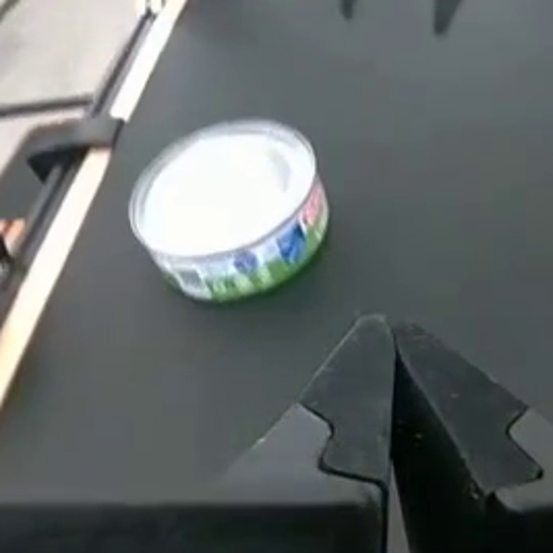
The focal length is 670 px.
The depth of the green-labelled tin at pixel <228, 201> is 28.8 cm.
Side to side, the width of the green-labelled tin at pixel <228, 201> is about 8.1 cm.
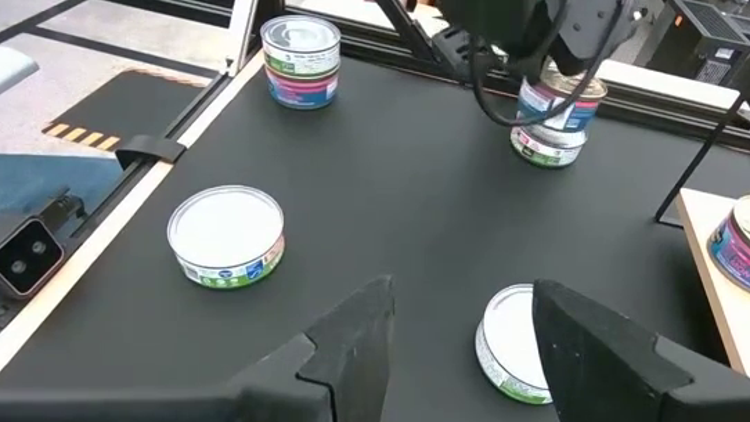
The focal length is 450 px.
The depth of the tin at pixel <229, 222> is 35.4 cm.
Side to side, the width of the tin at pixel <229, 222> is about 8.4 cm.
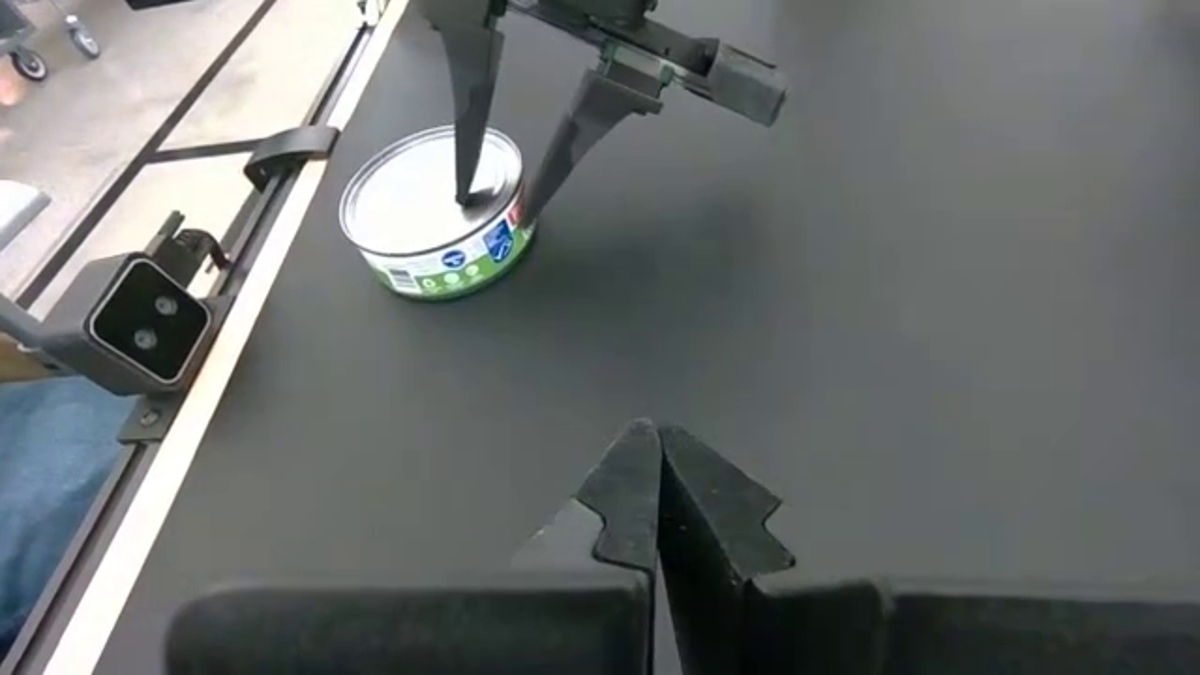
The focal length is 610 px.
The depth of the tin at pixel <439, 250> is 25.1 cm.
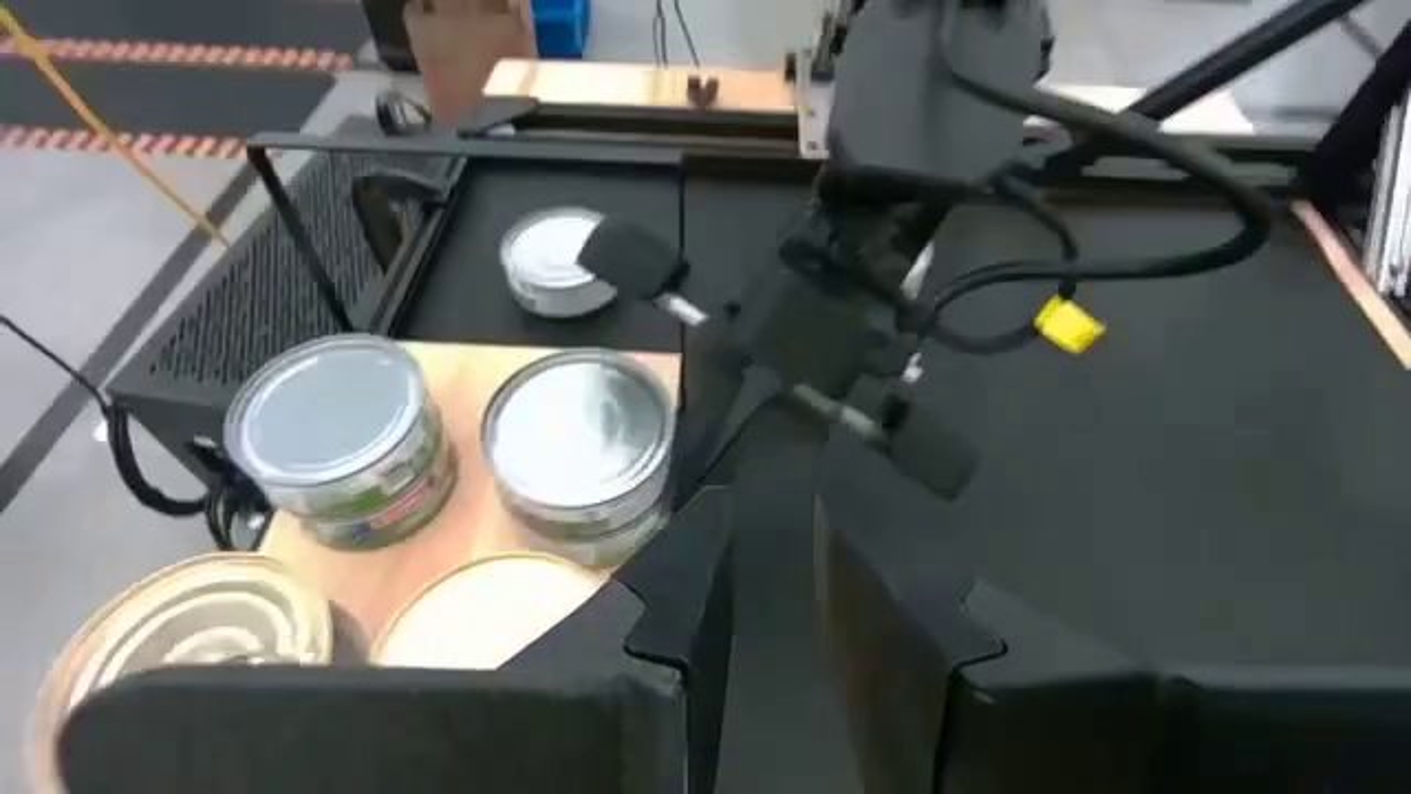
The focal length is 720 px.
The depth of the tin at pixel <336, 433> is 31.0 cm.
